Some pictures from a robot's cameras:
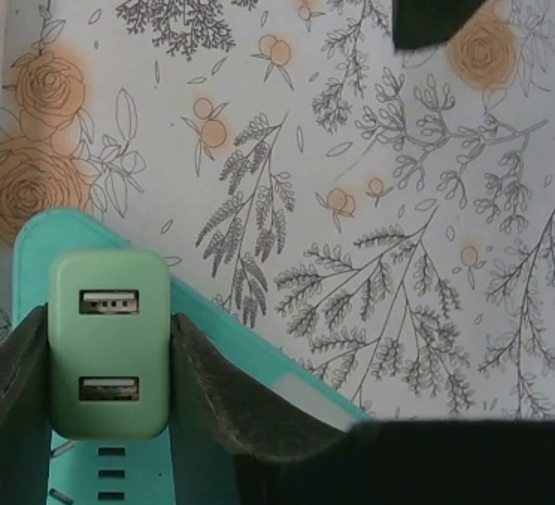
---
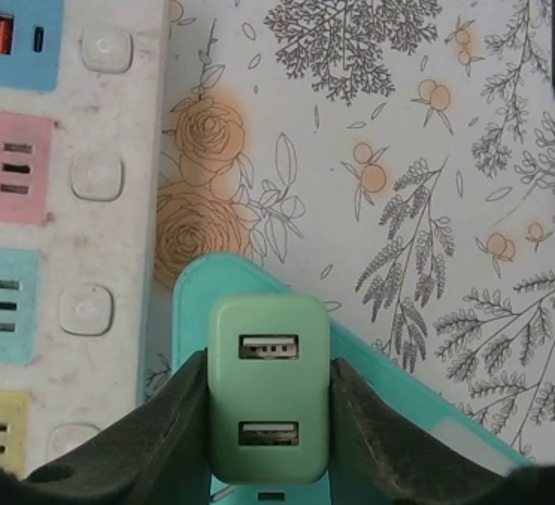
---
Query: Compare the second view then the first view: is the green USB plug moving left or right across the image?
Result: left
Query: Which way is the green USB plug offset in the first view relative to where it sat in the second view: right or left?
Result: left
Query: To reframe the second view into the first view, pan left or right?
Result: right
